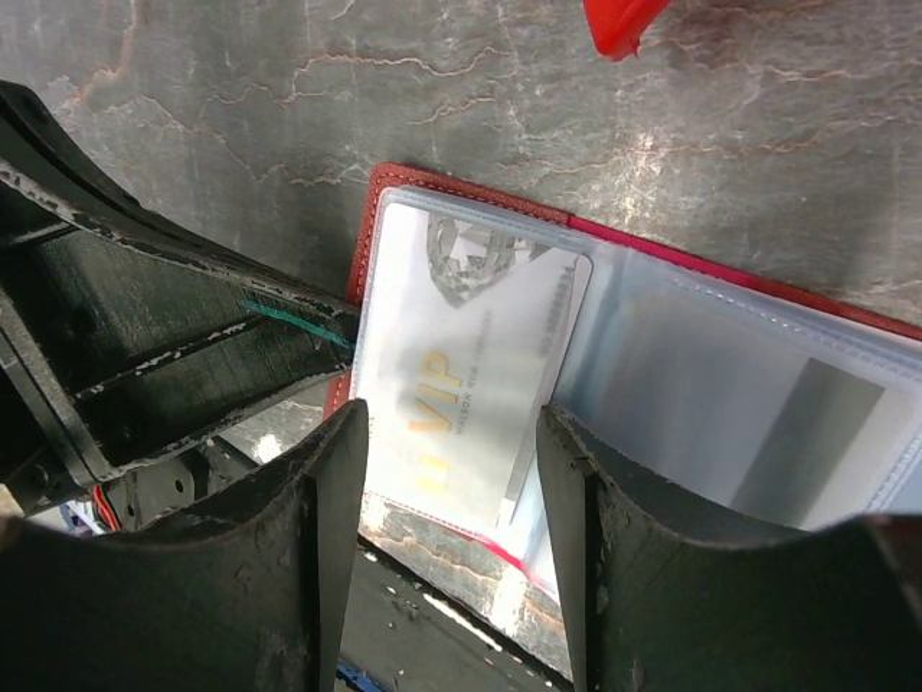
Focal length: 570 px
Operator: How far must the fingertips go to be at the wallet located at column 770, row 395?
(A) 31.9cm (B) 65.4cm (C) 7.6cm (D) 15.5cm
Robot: C
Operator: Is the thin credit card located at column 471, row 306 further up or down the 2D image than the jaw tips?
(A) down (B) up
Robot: B
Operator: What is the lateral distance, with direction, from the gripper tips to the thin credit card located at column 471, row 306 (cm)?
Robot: Right 0.6cm.
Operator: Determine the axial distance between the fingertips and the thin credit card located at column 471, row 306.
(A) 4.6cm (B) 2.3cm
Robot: B
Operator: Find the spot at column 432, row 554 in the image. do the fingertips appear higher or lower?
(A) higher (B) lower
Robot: A
